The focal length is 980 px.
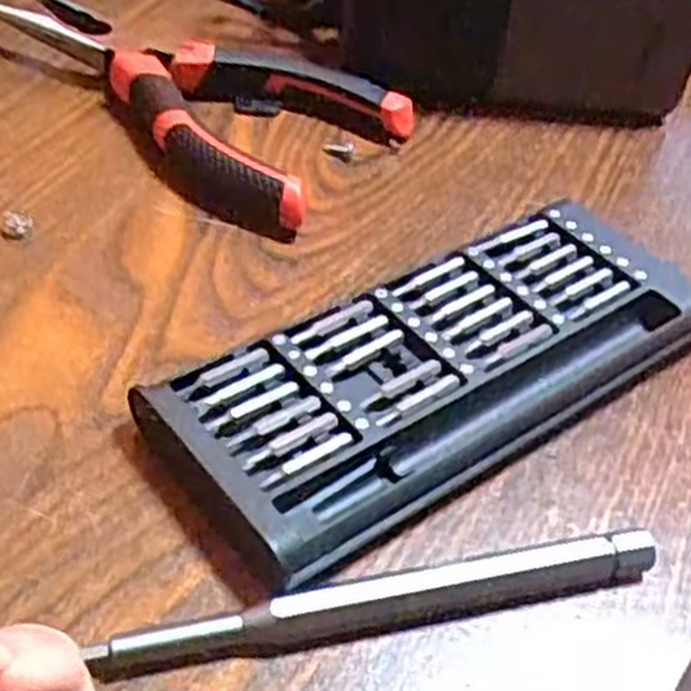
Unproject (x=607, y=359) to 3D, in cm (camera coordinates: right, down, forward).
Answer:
(7.2, 0.4, 26.8)

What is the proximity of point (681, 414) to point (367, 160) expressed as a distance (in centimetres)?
13.9

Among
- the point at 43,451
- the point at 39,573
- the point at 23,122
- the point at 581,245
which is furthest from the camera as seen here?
the point at 23,122

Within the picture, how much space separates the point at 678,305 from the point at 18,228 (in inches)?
7.65

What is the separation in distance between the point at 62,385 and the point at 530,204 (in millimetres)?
168

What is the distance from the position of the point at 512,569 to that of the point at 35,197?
0.186m

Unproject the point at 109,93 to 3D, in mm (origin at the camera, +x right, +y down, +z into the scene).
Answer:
(-83, -88, 349)

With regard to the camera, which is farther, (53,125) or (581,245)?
(53,125)

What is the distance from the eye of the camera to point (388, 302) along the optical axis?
0.885ft

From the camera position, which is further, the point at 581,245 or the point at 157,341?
the point at 581,245

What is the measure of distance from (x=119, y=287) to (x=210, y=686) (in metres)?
0.126

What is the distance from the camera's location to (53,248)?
29.1 cm

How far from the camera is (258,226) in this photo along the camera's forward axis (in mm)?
306

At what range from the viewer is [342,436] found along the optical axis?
234 millimetres

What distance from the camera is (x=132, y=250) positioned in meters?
0.295

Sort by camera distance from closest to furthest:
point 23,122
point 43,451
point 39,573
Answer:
point 39,573 → point 43,451 → point 23,122

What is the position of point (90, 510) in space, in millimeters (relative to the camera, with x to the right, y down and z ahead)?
(-60, 38, 227)

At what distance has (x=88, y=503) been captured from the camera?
0.751ft

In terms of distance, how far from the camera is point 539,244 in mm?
297

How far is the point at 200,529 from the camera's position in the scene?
22.9 cm

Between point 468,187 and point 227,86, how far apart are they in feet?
0.308

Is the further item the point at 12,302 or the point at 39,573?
the point at 12,302

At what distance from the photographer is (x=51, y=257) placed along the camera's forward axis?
0.947ft
